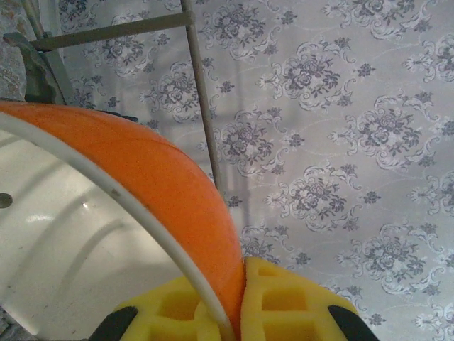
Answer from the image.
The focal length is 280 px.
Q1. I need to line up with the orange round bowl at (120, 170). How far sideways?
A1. 2.4 centimeters left

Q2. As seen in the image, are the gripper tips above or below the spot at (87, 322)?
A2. above

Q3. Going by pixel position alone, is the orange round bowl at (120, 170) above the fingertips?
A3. yes

